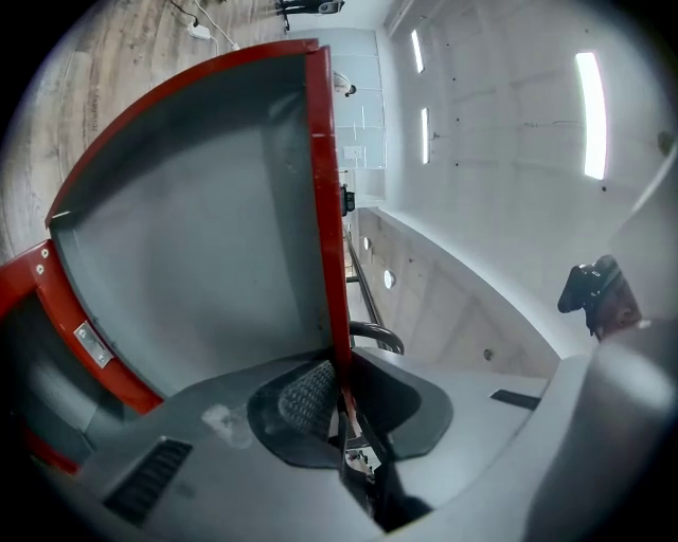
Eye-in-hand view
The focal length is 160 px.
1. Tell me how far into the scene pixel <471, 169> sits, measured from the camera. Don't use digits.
Eight feet.
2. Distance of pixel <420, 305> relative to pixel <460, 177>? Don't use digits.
Twelve feet.
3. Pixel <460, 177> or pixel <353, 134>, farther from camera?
Pixel <353, 134>.
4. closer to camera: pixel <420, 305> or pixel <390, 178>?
Pixel <390, 178>.
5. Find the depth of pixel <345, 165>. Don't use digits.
Thirteen feet.
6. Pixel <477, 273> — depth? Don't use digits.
Five feet.
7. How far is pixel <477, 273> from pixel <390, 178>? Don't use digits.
Twelve feet.
